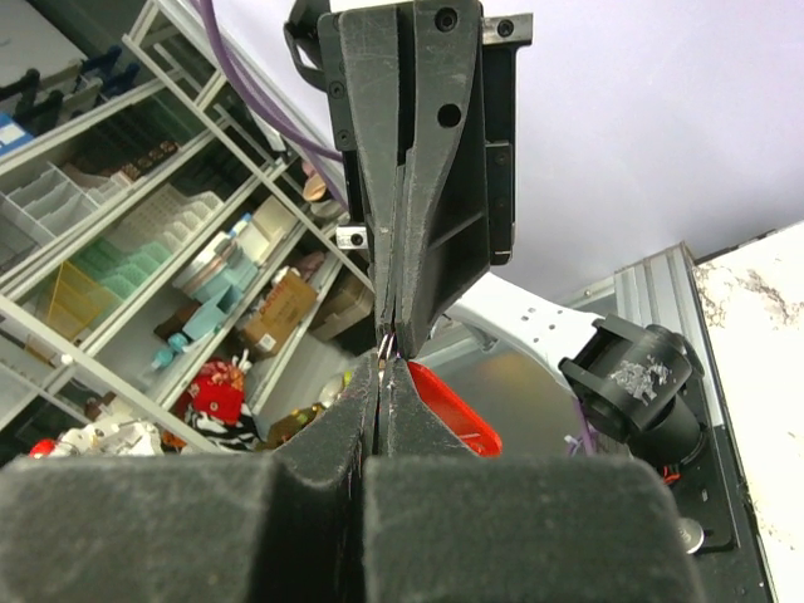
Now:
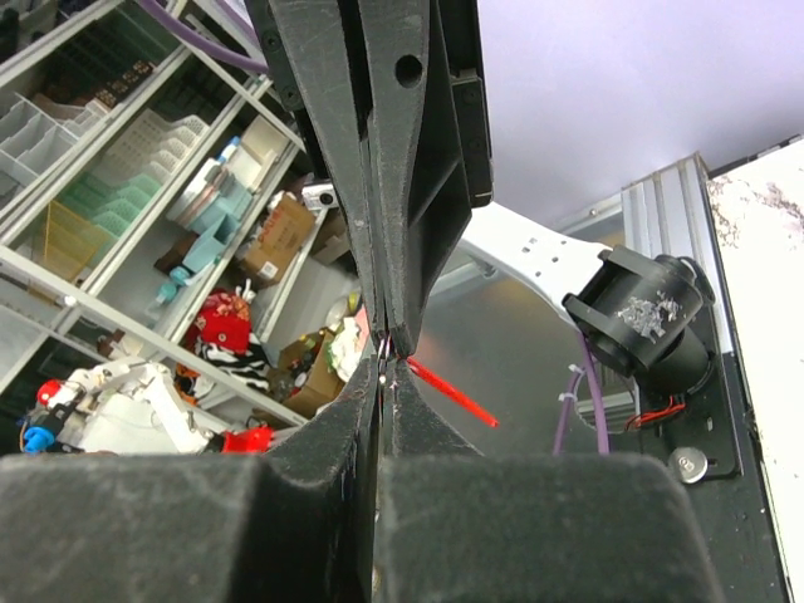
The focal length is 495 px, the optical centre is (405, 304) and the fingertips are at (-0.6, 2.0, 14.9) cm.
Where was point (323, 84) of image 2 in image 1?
[374, 119]
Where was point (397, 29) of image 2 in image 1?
[445, 83]
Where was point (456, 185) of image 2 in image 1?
[478, 239]
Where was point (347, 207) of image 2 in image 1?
[375, 216]
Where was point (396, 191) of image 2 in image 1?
[422, 207]
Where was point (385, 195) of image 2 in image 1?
[412, 209]
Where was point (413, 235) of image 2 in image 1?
[432, 258]
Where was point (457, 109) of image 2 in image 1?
[488, 168]
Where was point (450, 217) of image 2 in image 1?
[468, 263]
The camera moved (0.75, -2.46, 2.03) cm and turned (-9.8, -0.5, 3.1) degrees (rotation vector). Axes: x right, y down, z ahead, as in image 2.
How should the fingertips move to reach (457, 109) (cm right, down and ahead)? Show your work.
Same point in image 1: (488, 168)
Lens distortion: small
With the camera's turn undone = (488, 168) rotated by (9.8, 0.5, -3.1) degrees = (488, 66)
Disparity in y = 66 - 109 = -43 px
Pixels from centre = 66 - 304 = -238 px
Depth = (focal length * move down - pixels from centre * move ahead) / disparity = (495 * (-2.46) - (-238) * 2.03) / (-43) = (-1217.7 - (-483.14)) / (-43) = -734.56 / (-43) = 17.1 cm
Right of the camera = (x - centre x) * depth / focal length = (457 - 405) * 17.1 / 495 = 1.8 cm
Down from the camera = (y - centre y) * depth / focal length = (109 - 304) * 17.1 / 495 = -6.7 cm
Offset = (right, down, depth) - fingertips = (1.8, -6.7, 17.1) - (-0.6, 2.0, 14.9) = (2.4, -8.7, 2.2) cm
If I closed now, would that point be between the fingertips? no
